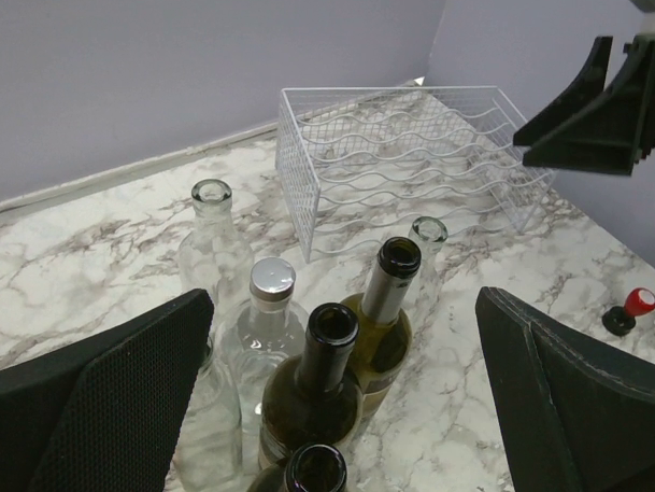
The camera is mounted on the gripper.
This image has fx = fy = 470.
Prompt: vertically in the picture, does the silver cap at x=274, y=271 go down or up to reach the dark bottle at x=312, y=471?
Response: down

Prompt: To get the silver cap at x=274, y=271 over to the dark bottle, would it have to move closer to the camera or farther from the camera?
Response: closer

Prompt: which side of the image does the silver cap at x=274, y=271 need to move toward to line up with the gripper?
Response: right

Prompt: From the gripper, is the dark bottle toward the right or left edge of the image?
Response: left

